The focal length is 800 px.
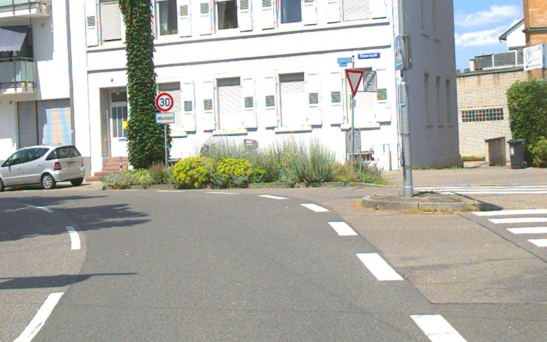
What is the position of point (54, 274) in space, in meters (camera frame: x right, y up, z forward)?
(-2.34, -1.05, 8.55)

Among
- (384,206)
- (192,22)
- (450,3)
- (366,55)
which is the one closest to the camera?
(384,206)

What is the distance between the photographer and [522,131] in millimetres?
26916

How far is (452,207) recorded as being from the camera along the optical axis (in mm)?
13224

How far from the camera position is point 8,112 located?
3426 centimetres

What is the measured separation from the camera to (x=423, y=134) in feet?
103

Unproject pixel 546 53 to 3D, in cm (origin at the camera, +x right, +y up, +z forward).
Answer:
(929, 382, 2721)

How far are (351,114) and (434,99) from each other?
6.05 m

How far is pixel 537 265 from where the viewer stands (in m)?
8.16

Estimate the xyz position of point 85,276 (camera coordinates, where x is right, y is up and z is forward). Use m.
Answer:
(-1.97, -1.05, 8.40)

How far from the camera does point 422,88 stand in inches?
1240

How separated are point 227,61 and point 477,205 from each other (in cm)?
1862

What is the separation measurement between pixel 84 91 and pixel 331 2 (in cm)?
1098

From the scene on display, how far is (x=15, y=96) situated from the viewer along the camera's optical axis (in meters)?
34.0

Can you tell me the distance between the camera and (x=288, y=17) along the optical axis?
32.4m

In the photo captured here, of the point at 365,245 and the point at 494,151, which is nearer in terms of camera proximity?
the point at 365,245

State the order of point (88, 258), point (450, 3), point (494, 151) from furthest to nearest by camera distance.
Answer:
point (494, 151) → point (450, 3) → point (88, 258)

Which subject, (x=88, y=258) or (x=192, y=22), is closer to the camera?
(x=88, y=258)

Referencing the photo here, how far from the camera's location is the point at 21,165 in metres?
29.8

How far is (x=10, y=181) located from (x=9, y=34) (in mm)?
6782

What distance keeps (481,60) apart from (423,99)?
96.6 feet

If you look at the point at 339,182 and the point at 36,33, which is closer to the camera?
the point at 339,182

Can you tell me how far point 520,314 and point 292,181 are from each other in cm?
1586
